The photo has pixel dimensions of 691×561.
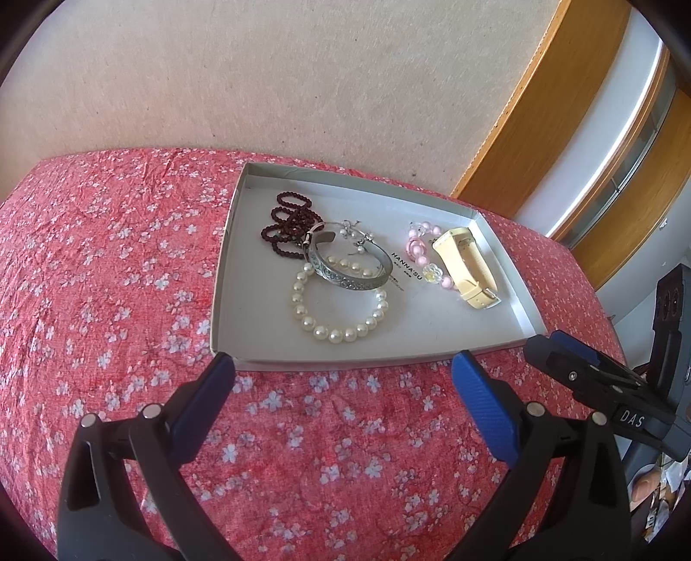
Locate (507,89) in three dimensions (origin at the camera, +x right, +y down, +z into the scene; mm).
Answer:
(233, -273, 245)

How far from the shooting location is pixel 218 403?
81mm

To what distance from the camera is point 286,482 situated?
111 mm

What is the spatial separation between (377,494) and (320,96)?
0.375 metres

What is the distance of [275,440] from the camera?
0.408 ft

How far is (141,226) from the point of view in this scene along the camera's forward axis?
0.583ft

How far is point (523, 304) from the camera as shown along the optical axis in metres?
0.247

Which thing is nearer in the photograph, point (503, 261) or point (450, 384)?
point (450, 384)

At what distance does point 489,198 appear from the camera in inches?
15.66

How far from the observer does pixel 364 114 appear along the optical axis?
285mm

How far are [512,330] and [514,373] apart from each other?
5.0 cm

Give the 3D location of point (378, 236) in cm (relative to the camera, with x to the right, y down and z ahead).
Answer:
(3.5, -4.5, 25.5)

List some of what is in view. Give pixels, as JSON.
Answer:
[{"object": "red flowered tablecloth", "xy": [108, 268]}, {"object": "silver bangle", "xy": [350, 268]}]

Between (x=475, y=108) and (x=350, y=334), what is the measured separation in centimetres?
34.6

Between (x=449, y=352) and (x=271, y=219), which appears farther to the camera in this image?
(x=271, y=219)

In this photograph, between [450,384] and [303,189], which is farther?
[303,189]

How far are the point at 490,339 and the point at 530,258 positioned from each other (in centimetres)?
24.8

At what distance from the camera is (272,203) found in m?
0.237
